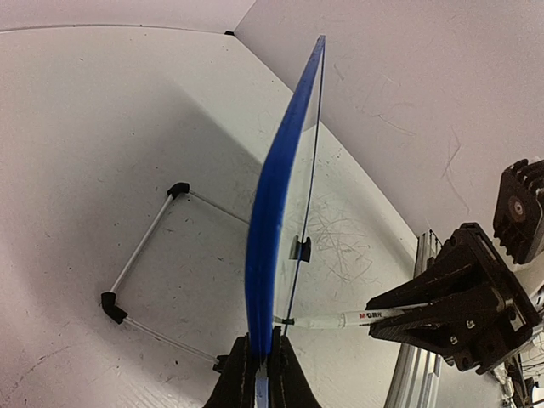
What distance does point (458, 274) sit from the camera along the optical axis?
0.15 m

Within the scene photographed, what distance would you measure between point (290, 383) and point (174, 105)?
0.38 metres

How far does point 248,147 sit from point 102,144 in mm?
213

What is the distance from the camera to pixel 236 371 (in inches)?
2.71

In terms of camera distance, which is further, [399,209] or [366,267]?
[399,209]

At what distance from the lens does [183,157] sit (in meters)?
0.33

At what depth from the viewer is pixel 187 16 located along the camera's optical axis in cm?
55.6

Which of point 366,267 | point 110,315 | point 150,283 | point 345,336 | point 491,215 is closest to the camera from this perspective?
point 110,315

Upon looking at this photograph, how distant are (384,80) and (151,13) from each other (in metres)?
0.53

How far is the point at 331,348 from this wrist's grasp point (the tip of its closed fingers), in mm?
245

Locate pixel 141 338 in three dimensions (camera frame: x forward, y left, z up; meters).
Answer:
(0.189, 0.094, -0.107)

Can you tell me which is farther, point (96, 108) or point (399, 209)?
point (399, 209)

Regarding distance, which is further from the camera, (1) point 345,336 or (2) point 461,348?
(1) point 345,336

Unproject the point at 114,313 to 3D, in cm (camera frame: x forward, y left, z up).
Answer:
(18.5, 11.3, -8.6)

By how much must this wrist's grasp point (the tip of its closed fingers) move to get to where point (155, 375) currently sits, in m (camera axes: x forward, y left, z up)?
(0.085, 0.082, -0.080)

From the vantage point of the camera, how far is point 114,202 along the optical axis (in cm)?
24.1

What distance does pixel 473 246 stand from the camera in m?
0.16

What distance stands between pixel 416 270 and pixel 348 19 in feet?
1.92

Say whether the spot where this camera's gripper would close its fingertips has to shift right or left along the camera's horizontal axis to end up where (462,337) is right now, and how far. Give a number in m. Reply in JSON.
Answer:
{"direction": "right", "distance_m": 0.130}

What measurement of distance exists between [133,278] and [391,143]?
24.24 inches

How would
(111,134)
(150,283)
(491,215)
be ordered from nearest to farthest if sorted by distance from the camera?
(150,283) < (111,134) < (491,215)

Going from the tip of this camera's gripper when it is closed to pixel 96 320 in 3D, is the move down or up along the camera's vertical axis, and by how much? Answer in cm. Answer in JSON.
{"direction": "down", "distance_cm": 3.9}

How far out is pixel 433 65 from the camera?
0.52 meters

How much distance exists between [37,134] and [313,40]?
0.63 m

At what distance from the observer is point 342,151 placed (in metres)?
0.64

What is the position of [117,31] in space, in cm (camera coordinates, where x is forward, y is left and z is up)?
(40.2, 25.6, 29.2)

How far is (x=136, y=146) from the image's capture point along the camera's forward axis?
294 millimetres
